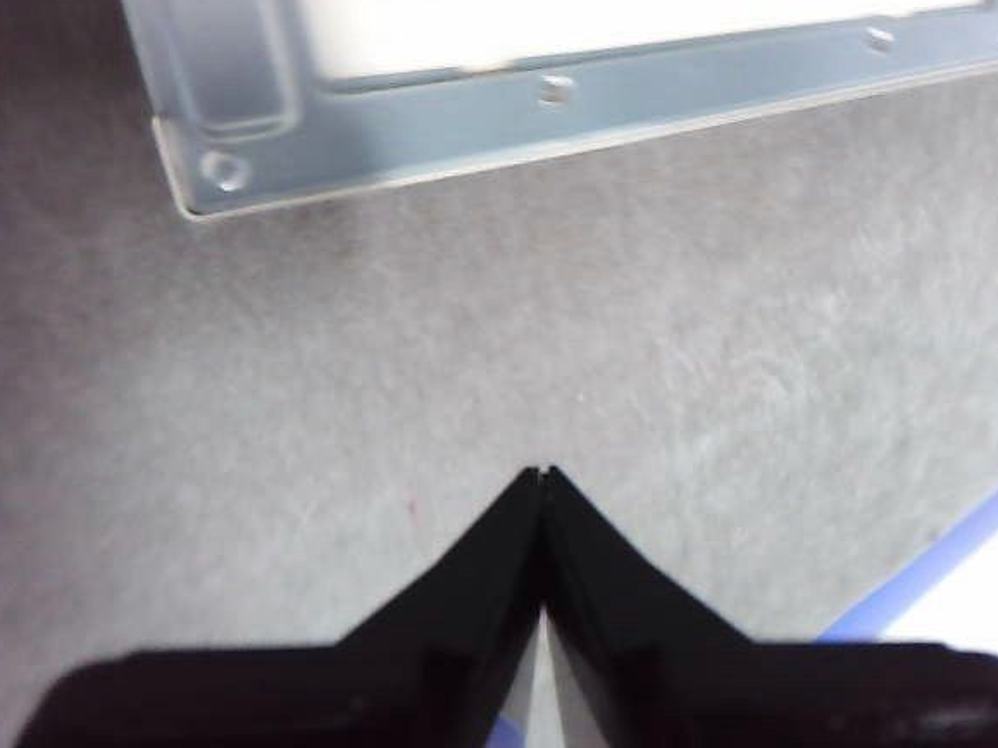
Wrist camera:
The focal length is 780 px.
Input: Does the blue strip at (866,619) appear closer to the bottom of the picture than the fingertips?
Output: yes
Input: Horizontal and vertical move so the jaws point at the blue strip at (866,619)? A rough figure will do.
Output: 15 centimetres right / 19 centimetres down
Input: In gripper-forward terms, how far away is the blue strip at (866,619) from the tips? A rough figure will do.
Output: 20 centimetres
